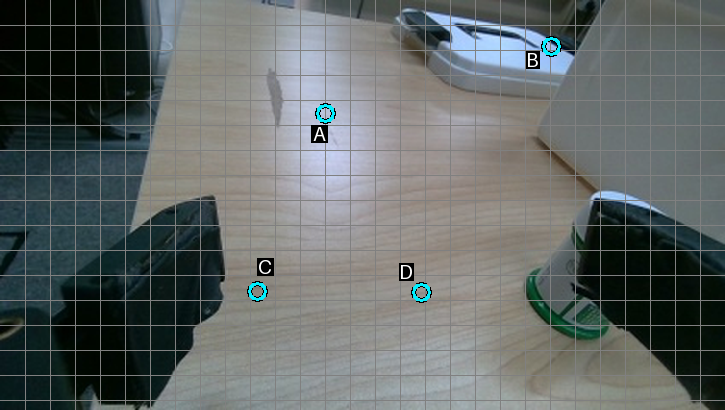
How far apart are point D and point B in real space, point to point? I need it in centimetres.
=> 45.9
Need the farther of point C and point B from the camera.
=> point B
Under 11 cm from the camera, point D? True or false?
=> False.
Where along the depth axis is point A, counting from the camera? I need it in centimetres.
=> 26.4
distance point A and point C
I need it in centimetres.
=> 15.7
